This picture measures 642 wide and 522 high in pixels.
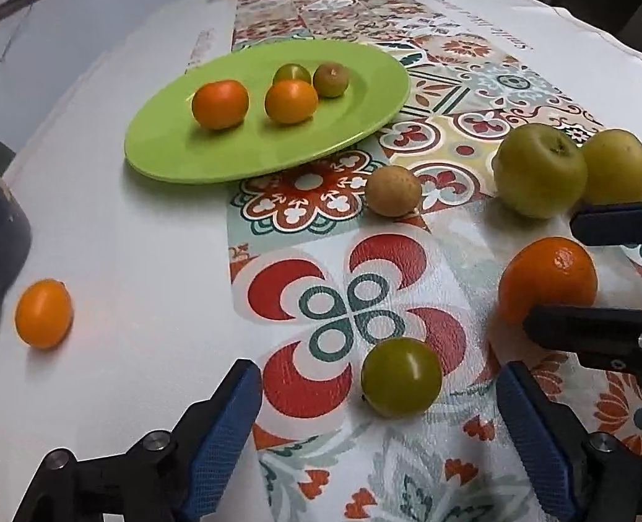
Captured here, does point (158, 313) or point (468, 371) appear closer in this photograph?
point (468, 371)

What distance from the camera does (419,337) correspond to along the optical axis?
14.7cm

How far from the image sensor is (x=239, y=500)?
4.54 inches

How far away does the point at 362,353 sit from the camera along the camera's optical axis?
0.146 m

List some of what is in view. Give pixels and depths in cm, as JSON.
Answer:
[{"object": "green plate", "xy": [197, 155], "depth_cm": 23.8}, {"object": "green apple", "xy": [539, 171], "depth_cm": 14.7}, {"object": "yellow-green fruit", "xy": [618, 168], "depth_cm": 14.2}, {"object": "brown fruit", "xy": [394, 191], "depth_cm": 17.4}, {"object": "green fruit", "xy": [402, 376], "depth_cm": 11.4}]

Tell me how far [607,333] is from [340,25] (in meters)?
0.464

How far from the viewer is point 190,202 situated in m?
0.221

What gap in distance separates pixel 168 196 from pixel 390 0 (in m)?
0.514

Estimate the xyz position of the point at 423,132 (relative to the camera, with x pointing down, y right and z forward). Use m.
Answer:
(-0.085, 0.066, 0.235)

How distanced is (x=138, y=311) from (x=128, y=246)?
51mm

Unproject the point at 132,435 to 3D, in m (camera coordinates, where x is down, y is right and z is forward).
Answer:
(0.071, -0.082, 0.135)

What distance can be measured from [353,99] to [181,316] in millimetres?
190

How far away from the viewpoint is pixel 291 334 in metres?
0.156

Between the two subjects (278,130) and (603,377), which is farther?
(278,130)

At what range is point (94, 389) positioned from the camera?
0.150m

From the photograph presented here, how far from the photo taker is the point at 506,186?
0.163m

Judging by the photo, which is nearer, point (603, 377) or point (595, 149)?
point (603, 377)

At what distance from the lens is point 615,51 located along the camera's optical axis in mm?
362
